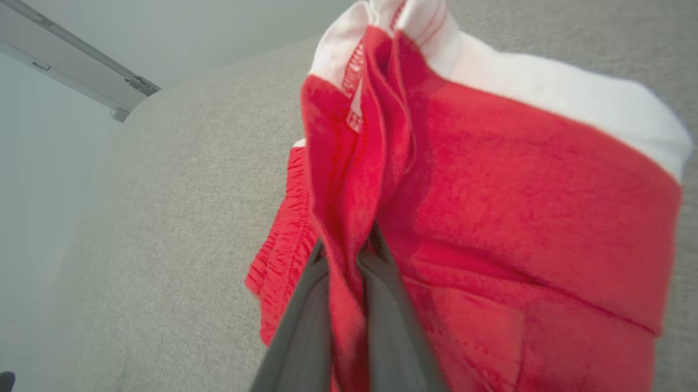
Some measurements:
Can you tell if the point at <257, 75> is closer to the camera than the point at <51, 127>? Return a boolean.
True

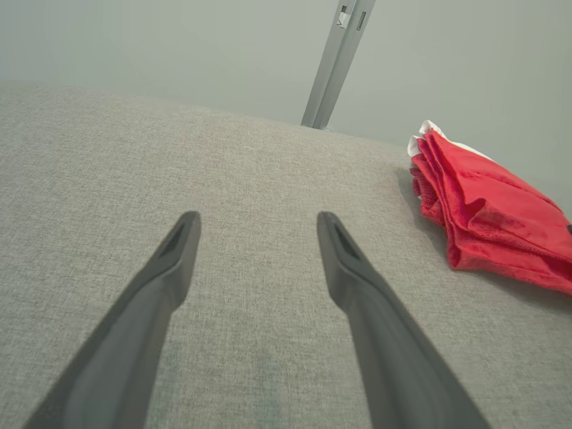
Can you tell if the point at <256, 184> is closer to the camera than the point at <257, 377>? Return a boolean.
False

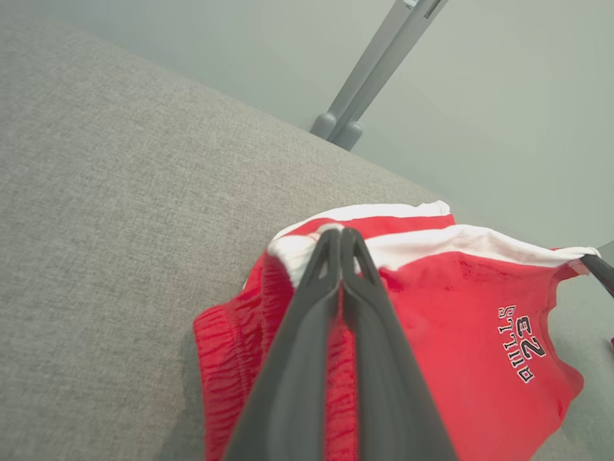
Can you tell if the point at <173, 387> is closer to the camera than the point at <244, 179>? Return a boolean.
True

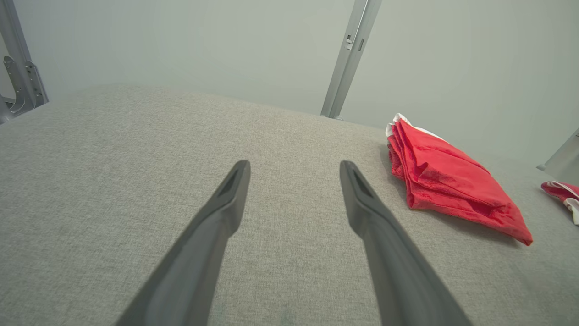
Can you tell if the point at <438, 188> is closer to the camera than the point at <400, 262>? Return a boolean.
False

